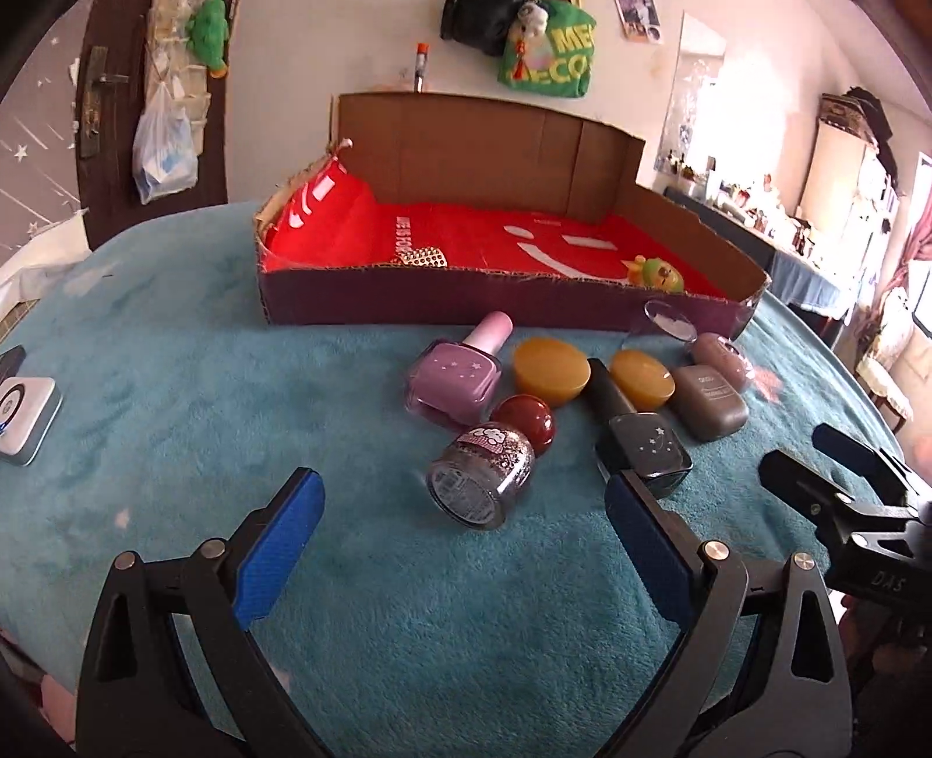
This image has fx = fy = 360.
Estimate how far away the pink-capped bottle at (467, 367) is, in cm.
15.5
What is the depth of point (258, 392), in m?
0.145
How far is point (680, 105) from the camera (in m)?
1.025
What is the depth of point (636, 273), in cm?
26.6
